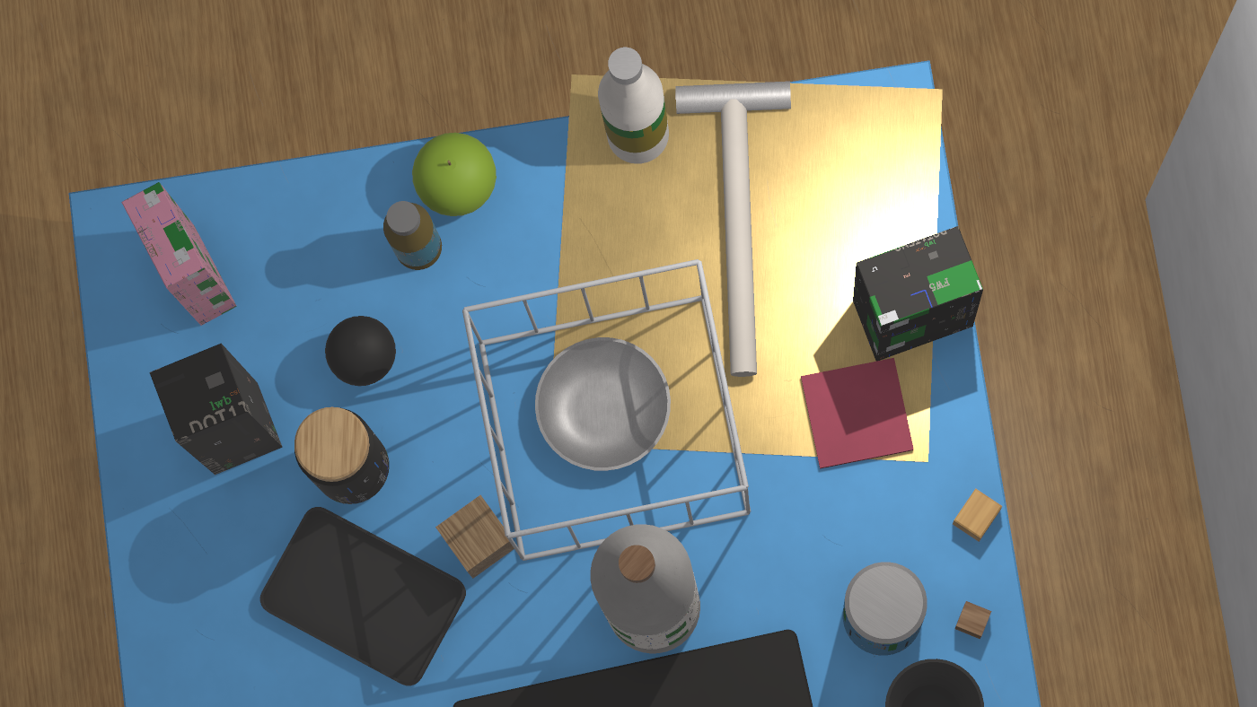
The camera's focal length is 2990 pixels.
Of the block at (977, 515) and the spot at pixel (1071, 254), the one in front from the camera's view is the block at (977, 515).
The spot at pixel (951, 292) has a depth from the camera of 2.7 m.
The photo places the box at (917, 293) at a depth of 2.7 m.
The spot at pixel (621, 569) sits 2.5 m from the camera.
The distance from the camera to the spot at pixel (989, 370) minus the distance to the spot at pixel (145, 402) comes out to 0.7 m.
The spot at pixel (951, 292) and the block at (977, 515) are 0.2 m apart.
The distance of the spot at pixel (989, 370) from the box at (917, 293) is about 0.9 m.
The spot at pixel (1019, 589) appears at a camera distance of 2.8 m.
